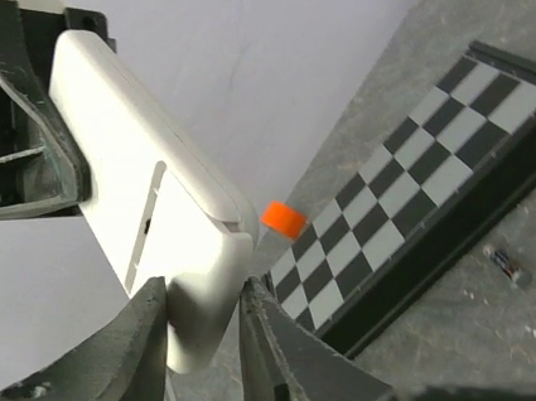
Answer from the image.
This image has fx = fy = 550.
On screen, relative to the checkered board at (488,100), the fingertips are lower.
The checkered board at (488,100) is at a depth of 43 cm.
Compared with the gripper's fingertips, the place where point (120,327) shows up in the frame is lower.
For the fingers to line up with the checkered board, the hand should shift 22 cm to the right.
